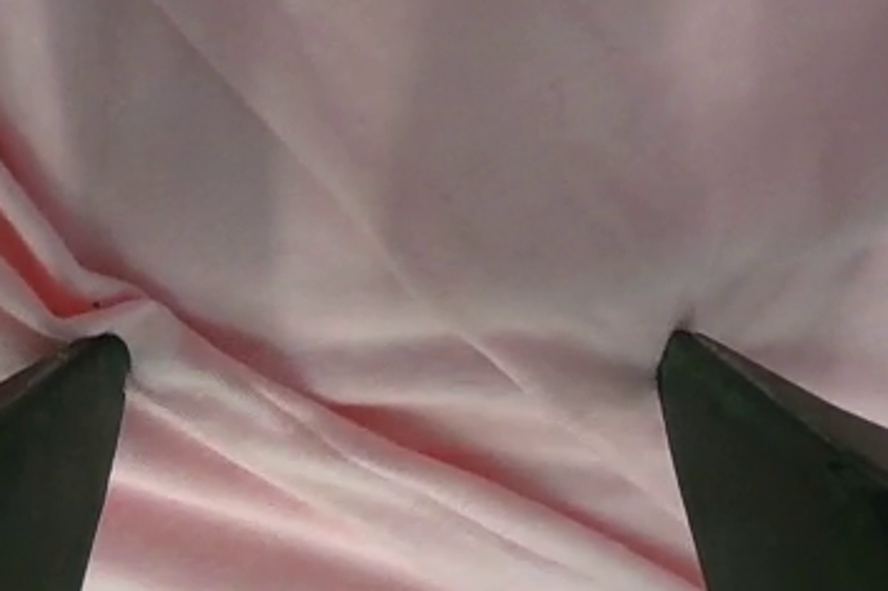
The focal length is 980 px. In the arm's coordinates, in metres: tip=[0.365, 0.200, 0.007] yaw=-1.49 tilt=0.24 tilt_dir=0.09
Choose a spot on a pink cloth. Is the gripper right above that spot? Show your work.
Pink cloth: at (383, 21)
Going straight down, the gripper lands at: (385, 358)
Error right in the image ≈ 0.000 m
Error up in the image ≈ 0.055 m
Image right, in the arm's axes = (cos(yaw), sin(yaw)) = (cos(-1.49), sin(-1.49)) = (0.081, -0.997)
Image up, in the arm's axes = (-sin(yaw), cos(yaw)) = (0.997, 0.081)
Move = error right × image right + error up × image up = 0.000 × (0.081, -0.997) + 0.055 × (0.997, 0.081) = (0.055, 0.004) m
Target = tip + move = (0.365, 0.200) + (0.055, 0.004) = (0.420, 0.204) m
Distance to move = √(0.055² + 0.004²) = 0.055 m
Lined up (within 0.02 m)? 0.055 ≥ 0.02, so no
